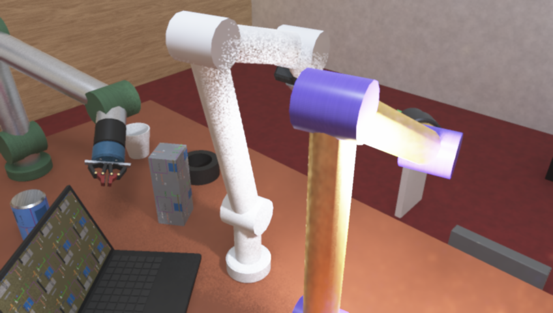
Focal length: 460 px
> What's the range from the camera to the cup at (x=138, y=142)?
1.37 m
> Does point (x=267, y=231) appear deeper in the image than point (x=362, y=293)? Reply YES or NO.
YES
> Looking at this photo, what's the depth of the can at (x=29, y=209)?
1.03 m
